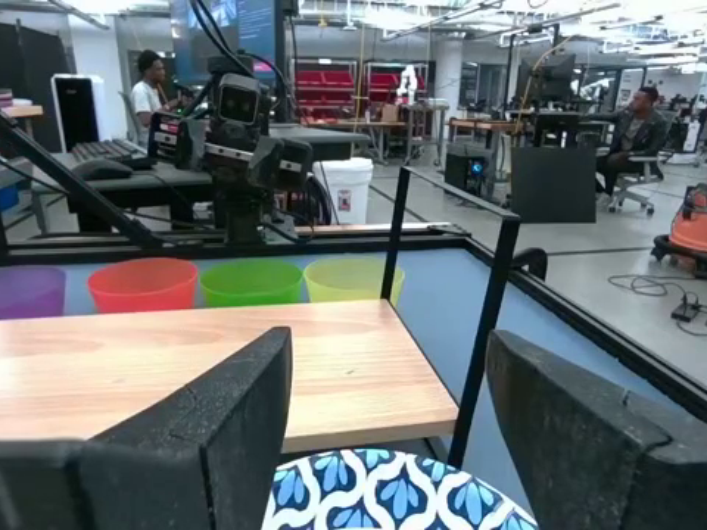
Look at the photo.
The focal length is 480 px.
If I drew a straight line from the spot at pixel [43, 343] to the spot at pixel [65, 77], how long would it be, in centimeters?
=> 170.7cm
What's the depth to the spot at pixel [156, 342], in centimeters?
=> 39.3cm
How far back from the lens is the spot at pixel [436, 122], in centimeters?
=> 446.2cm
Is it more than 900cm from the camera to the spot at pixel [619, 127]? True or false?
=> false
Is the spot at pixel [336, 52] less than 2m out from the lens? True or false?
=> false
